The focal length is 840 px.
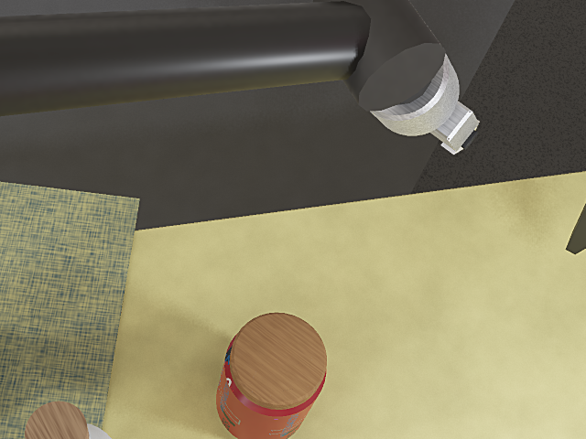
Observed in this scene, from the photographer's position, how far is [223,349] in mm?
698

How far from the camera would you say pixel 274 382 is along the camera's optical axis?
57.8 centimetres

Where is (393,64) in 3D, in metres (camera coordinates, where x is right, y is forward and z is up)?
(0.055, 0.460, 0.085)

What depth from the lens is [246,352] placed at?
1.920 ft

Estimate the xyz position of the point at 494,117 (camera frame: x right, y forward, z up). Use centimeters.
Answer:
(41.3, 172.5, 20.9)

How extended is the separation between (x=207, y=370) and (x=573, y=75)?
138.3 centimetres

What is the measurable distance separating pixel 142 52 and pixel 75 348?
35.5cm

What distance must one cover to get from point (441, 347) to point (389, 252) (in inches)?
3.83

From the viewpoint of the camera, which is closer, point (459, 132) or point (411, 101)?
point (411, 101)

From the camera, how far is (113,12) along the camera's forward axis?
39.8 cm

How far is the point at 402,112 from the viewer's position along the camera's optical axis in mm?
553

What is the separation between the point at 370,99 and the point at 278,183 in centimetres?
78.5

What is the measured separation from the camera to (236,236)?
2.463 feet

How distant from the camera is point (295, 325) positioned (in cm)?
60.1

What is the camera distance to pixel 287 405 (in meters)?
0.576

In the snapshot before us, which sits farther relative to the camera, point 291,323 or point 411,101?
point 291,323

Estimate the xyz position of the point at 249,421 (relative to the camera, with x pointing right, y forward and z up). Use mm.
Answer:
(-31, 609, -146)

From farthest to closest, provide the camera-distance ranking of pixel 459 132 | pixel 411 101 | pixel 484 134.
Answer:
pixel 484 134, pixel 459 132, pixel 411 101

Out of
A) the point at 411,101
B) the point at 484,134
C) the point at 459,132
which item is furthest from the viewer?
the point at 484,134

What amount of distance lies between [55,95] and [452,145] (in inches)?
12.69

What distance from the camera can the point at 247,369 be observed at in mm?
580

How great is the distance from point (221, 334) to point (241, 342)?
4.69 inches
